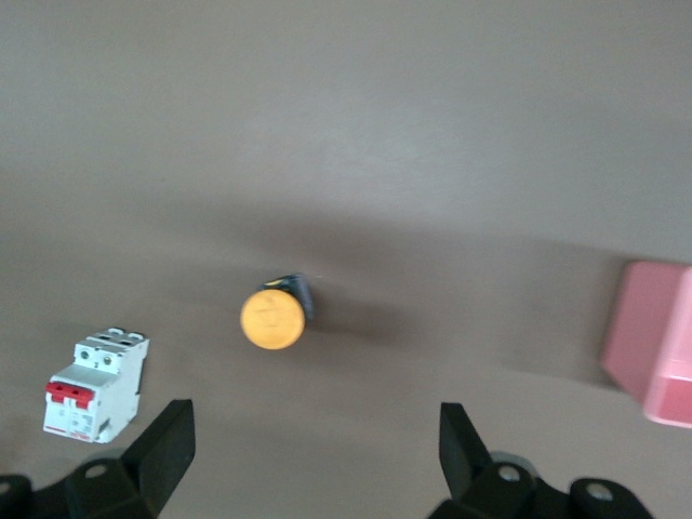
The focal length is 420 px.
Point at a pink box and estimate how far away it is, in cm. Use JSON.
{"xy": [654, 346], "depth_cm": 29.2}
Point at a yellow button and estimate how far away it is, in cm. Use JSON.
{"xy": [271, 318], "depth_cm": 26.5}
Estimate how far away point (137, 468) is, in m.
0.112
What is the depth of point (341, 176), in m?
0.328
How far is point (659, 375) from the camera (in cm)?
28.2
